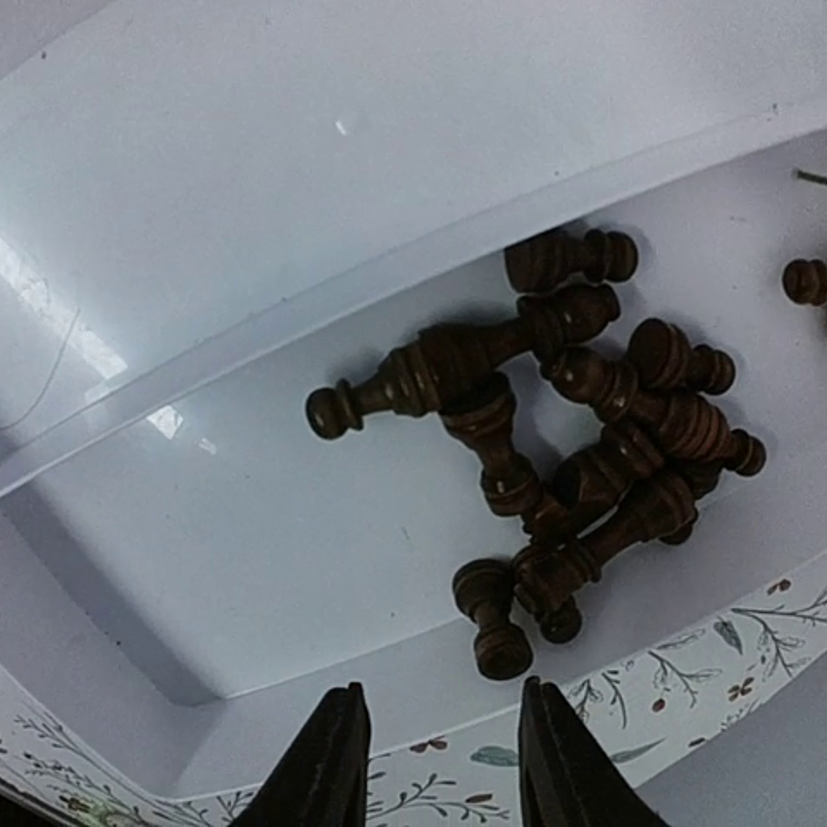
What's the forward offset of the small pawn located at x=483, y=581 from the fingertips along the tool axis?
1) 2.6 centimetres
2) 1.3 centimetres
3) 5.3 centimetres
4) 0.7 centimetres
3)
How far left or right should I steer the arm to line up with the small pawn located at x=483, y=581 in centimetres?
right 1.2 centimetres
